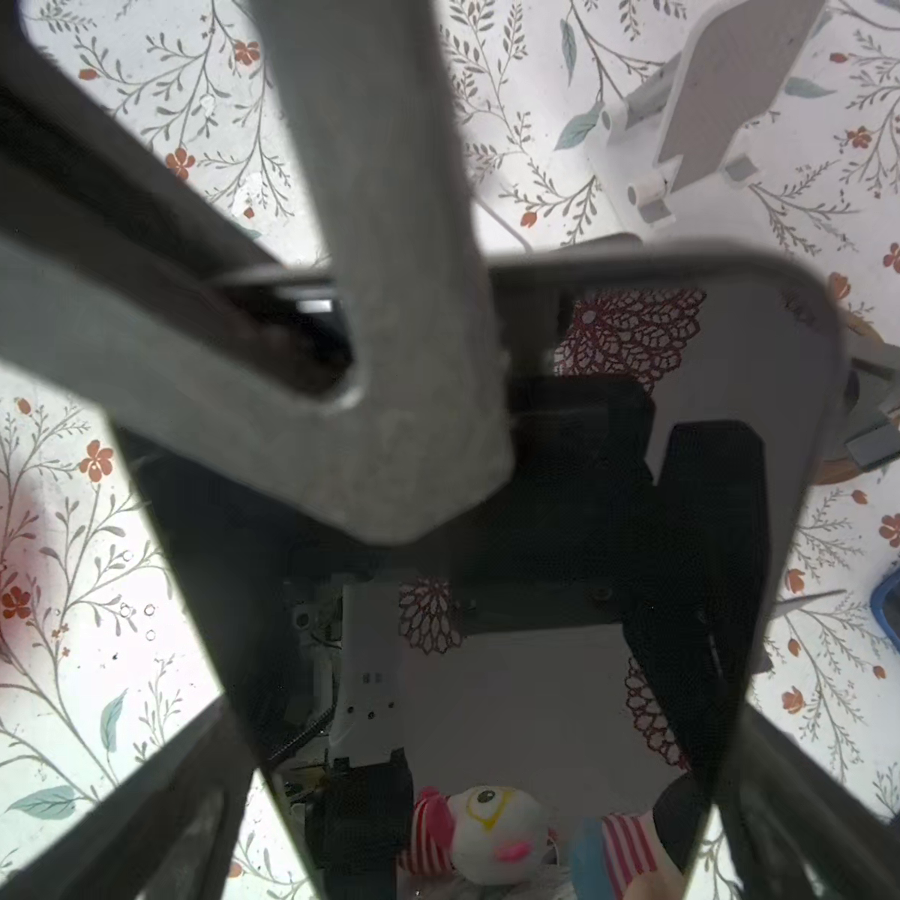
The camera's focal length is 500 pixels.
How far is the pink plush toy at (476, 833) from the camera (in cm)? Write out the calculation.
True size ≈ 2.4 cm
Edge pixels: (412, 823), (548, 845)
Size in the image = √((548 − 412)² + (845 − 823)²) = 138 px
Depth = focal length × true size ÷ size in the image = 500 × 2.4 ÷ 138 = 8.7 cm
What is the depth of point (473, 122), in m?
0.29
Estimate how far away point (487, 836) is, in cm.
8.6
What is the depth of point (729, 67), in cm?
19.8
